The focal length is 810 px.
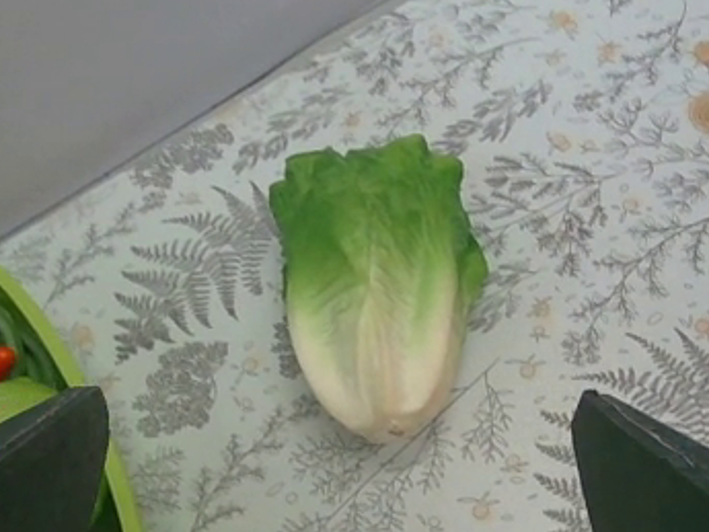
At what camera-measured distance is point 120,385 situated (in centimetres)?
51.2

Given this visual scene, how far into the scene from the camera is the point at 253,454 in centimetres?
47.4

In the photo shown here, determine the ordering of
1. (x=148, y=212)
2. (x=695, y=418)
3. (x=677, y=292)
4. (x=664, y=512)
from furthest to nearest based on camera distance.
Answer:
(x=148, y=212) > (x=677, y=292) > (x=695, y=418) > (x=664, y=512)

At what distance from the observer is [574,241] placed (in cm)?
51.6

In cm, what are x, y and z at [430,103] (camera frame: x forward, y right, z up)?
(59.3, 5.5, 11.7)

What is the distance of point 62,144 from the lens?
59.1 centimetres

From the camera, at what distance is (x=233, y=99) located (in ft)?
2.11

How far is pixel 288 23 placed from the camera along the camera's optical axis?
634mm

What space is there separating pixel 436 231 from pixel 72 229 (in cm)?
28.1

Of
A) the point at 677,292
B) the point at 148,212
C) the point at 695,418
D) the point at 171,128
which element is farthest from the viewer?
the point at 171,128

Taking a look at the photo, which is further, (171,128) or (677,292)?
(171,128)

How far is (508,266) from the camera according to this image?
514mm

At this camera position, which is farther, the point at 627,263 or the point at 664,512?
the point at 627,263

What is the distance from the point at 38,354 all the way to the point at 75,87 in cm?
20.7

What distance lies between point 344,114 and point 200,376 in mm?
223

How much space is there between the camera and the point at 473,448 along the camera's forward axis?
456 millimetres

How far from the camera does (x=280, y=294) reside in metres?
0.53

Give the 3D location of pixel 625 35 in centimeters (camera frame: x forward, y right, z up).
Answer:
(59.8, 19.8, 16.7)

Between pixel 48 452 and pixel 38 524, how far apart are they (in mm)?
11

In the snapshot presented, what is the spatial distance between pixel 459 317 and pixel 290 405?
0.12 metres

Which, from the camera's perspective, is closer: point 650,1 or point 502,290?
point 502,290

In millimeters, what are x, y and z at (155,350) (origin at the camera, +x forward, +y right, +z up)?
(521, -129, -55)

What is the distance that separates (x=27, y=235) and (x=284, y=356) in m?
0.23
